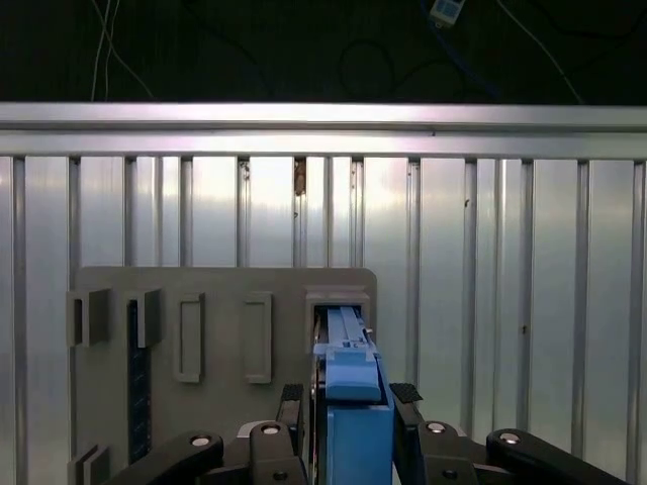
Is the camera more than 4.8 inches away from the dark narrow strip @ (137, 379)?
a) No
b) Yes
b
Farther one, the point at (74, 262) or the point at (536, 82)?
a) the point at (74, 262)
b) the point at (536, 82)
b
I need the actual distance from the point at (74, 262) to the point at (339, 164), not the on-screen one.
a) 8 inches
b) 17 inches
a
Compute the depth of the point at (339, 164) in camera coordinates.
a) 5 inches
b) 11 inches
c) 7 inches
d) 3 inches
b
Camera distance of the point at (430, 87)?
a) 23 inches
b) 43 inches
b
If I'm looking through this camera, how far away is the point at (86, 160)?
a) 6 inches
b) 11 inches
b
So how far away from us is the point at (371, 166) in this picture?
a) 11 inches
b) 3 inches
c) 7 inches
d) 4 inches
a
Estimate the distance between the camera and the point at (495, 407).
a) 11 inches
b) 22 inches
a
